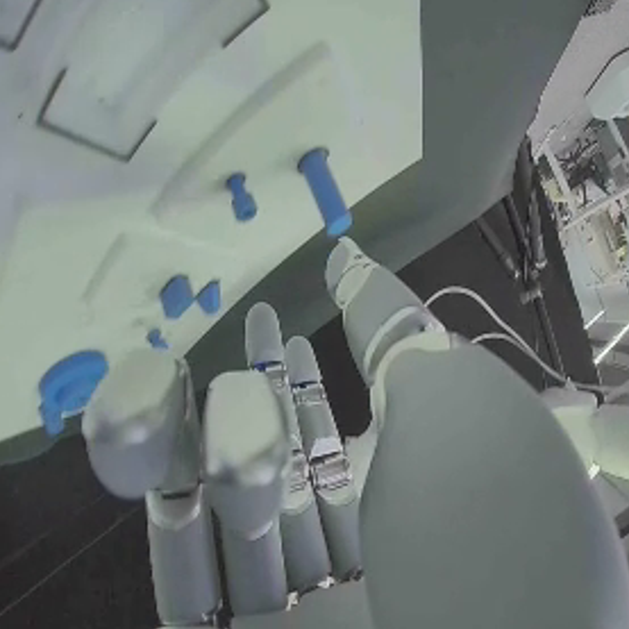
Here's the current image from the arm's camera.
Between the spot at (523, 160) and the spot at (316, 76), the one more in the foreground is the spot at (316, 76).
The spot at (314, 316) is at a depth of 61.7cm.
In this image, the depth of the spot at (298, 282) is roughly 40.3cm.
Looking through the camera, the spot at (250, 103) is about 13.4cm away.
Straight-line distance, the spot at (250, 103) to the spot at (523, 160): 62.1cm.
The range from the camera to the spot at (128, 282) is 18.5cm.
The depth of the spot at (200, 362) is 43.2cm.
